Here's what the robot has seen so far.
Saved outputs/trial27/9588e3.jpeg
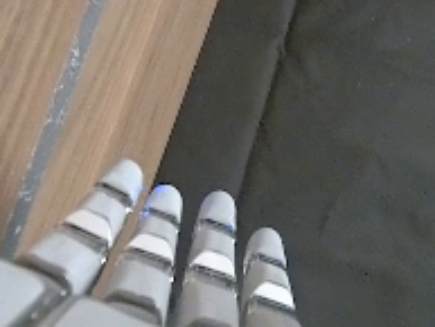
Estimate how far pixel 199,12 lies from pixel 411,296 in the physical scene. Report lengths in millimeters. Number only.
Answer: 326
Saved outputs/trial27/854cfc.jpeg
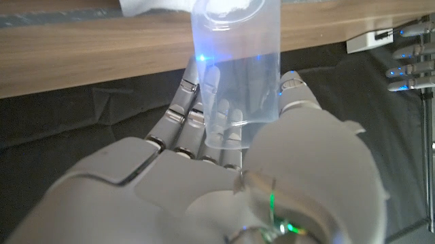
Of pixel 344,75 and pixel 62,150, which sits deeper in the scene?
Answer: pixel 344,75
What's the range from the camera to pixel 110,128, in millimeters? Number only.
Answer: 402
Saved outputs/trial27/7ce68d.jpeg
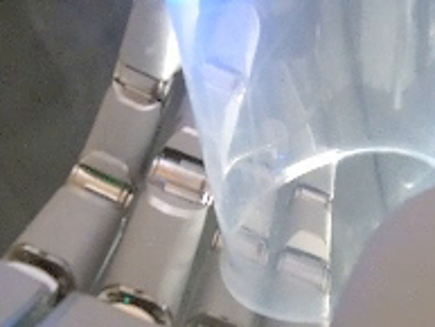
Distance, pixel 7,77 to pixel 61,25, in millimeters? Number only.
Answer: 66
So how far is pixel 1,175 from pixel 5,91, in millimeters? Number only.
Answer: 75
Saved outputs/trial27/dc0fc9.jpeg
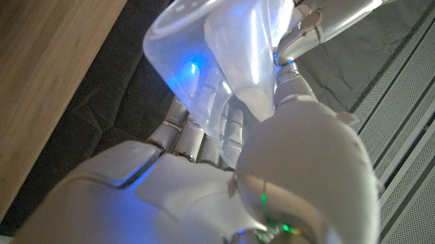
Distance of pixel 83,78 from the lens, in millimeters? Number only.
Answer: 374
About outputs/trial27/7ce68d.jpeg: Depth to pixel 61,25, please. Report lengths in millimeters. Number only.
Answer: 474
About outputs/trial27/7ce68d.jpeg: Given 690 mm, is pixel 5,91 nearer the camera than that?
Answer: Yes.
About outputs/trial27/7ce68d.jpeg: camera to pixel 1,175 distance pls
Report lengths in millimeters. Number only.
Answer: 502
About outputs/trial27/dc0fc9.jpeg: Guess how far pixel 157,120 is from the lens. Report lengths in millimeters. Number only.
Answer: 446
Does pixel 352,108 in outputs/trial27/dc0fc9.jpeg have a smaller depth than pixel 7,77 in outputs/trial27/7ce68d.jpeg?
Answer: No.
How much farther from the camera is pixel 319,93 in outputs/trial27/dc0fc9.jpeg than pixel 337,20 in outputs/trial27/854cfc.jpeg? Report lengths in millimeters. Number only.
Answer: 232
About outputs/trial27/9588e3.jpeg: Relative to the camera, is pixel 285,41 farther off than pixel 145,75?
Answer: Yes.
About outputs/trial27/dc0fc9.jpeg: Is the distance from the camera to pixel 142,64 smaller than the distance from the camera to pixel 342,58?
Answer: Yes.
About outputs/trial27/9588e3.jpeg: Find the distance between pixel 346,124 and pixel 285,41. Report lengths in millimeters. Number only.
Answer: 101
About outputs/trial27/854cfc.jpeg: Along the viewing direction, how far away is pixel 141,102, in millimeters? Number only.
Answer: 411
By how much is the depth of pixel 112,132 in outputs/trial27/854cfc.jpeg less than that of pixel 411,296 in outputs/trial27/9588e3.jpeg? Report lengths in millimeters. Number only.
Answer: 78
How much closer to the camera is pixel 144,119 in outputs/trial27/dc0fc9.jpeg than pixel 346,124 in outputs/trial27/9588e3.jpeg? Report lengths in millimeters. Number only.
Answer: 71
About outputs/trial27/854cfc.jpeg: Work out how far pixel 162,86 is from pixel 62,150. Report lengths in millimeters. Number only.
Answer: 288
